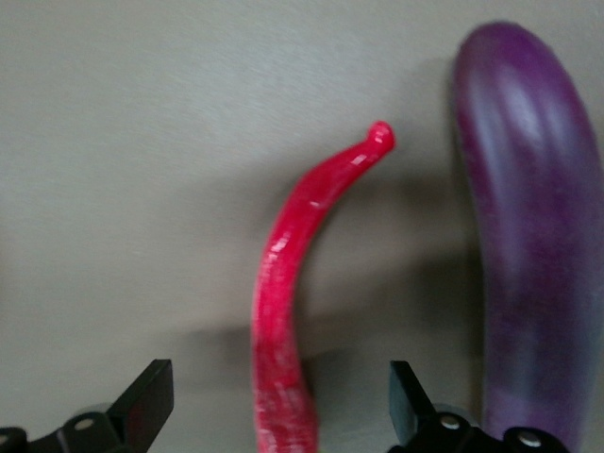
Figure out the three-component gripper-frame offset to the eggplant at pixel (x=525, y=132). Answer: To bring the fingertips to the eggplant at pixel (x=525, y=132), the gripper must move 3.2 inches right, 3.8 inches up and 1.6 inches back.
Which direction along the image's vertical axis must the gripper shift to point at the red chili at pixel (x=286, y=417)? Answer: In my own camera frame, to point at the red chili at pixel (x=286, y=417) I have to go down.
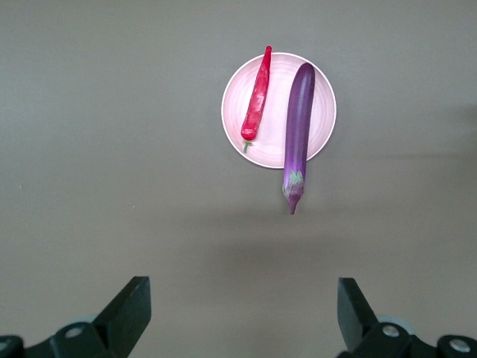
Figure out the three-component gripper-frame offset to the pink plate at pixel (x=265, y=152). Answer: To bring the fingertips to the pink plate at pixel (x=265, y=152), the gripper must move 0.4 inches right, 1.9 inches up and 16.3 inches forward.
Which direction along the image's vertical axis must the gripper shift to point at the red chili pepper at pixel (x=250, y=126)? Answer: In my own camera frame, to point at the red chili pepper at pixel (x=250, y=126) I have to go up.
